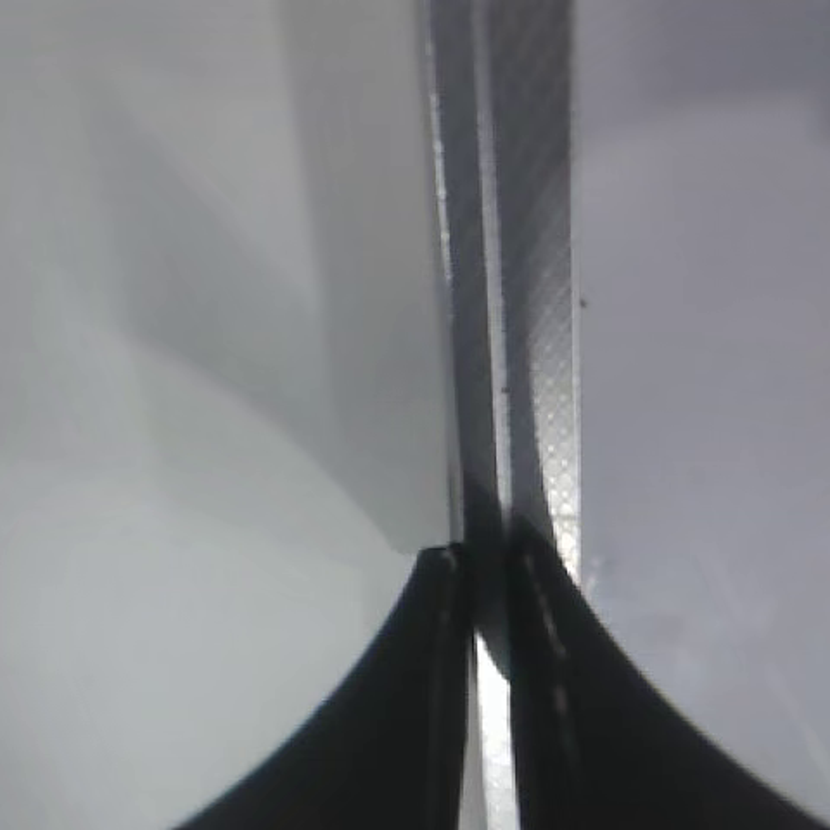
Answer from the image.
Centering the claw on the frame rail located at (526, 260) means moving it 5 mm to the right and 49 mm up.
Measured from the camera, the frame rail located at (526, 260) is 122 mm away.
